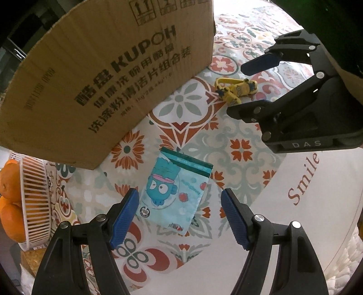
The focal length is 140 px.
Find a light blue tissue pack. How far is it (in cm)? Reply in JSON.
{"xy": [174, 193], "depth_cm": 11.9}
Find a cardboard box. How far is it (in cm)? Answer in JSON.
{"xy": [102, 86], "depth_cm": 9.0}
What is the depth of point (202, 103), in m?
0.164
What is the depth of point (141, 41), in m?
0.080
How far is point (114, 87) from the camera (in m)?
0.101
